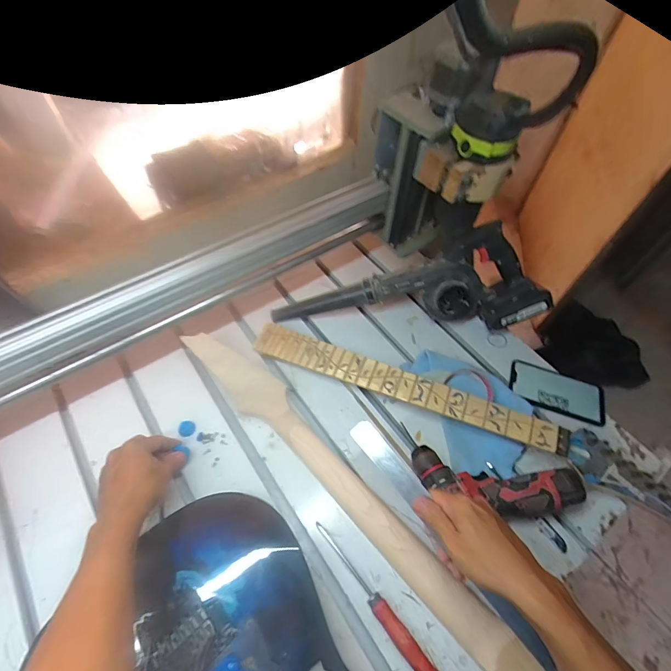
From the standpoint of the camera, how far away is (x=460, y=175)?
18.69 inches

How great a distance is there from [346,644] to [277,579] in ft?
0.396

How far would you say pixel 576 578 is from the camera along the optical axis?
116.7cm

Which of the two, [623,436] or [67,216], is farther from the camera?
[67,216]

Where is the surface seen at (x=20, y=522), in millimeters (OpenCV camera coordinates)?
(-421, 250, 504)

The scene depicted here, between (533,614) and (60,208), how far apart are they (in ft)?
3.693

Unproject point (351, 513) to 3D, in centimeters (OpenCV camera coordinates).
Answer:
(2.2, 24.7, 52.4)

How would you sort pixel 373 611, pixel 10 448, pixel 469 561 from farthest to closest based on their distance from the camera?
pixel 10 448, pixel 373 611, pixel 469 561

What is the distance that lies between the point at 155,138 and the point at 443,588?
1202 mm

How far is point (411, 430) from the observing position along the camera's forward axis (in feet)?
1.947

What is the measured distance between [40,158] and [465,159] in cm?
108.7

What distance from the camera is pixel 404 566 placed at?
48.8 cm

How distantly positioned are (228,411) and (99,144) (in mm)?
885

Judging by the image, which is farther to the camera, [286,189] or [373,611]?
[286,189]

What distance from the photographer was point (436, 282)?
643 millimetres

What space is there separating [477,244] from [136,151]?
95.9cm

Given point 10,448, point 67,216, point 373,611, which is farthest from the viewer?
point 67,216

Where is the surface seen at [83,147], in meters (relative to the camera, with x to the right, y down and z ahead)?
(-0.672, -0.502, 1.005)

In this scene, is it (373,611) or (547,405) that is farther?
(547,405)

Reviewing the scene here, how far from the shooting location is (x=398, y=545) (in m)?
0.497

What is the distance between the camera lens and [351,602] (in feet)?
1.567

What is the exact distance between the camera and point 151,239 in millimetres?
772

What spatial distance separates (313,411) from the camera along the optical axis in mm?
614
